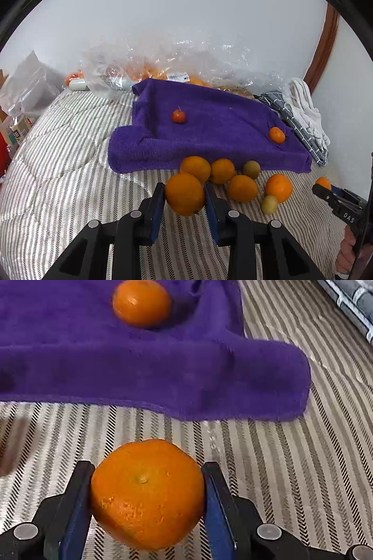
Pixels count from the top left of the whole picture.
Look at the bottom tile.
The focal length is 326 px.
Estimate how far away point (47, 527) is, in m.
0.077
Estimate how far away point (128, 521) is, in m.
0.094
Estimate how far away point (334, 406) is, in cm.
18.1
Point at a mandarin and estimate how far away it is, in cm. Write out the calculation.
Pixel: (141, 302)
Opposite edges: (113, 293), (171, 312)
Size in pixels = √((171 - 113)² + (312 - 293)²) = 61 px
Actual size ≈ 4.3 cm
Depth = focal length × actual size / size in pixels = 326 × 4.3 / 61 = 23.0 cm
